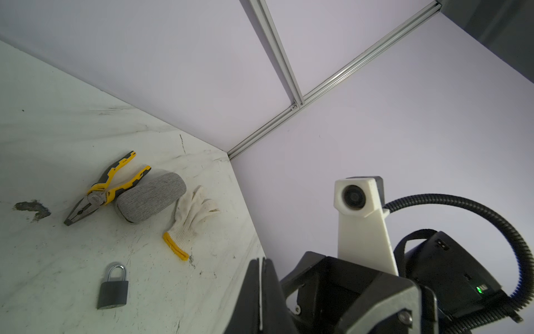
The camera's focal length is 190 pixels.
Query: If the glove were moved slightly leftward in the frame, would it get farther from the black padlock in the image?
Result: No.
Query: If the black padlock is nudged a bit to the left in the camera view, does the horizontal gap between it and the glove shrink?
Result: No.
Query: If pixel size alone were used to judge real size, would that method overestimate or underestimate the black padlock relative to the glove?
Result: Overestimate.
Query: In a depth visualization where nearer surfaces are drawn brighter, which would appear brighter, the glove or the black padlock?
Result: The black padlock.
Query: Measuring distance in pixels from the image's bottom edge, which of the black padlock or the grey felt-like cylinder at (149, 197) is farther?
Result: The grey felt-like cylinder.
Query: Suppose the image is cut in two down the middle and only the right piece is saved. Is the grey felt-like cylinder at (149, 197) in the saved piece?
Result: No.
